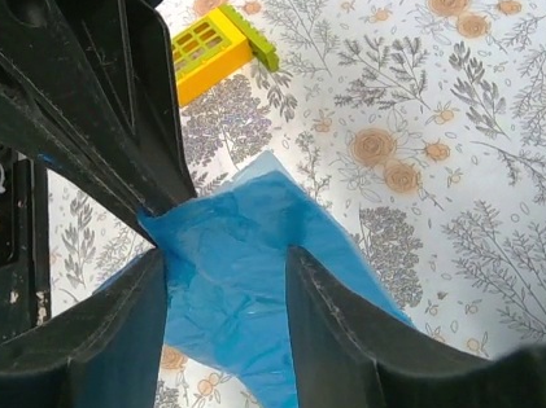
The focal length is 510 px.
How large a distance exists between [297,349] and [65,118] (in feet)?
0.264

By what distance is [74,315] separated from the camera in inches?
3.55

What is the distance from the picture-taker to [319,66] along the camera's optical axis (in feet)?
1.718

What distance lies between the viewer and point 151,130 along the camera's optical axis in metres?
0.153

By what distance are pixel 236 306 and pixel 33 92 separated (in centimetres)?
8.9

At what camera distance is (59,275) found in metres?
0.488

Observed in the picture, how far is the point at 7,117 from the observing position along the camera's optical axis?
0.121m

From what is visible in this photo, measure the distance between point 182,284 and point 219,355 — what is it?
0.138 feet

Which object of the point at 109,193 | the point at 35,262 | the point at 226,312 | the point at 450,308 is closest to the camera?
the point at 109,193

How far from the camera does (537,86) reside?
0.462 m

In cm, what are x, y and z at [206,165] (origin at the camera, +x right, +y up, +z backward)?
(-6.6, 3.9, -50.4)

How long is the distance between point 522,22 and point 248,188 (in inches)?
18.07

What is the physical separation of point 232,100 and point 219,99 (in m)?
0.015

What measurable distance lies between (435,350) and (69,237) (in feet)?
1.591

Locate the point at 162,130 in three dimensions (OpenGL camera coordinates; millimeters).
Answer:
(-35, 24, -160)

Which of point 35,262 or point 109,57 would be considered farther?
point 35,262

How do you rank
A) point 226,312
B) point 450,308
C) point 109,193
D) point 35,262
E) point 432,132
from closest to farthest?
point 109,193 < point 226,312 < point 450,308 < point 432,132 < point 35,262

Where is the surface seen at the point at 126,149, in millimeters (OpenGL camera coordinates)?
(-38, 14, -130)

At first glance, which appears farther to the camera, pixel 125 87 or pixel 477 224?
pixel 477 224

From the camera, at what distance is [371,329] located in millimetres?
88

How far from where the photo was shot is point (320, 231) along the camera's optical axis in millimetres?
152

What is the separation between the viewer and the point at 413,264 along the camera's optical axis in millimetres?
421

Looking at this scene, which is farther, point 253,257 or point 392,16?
point 392,16
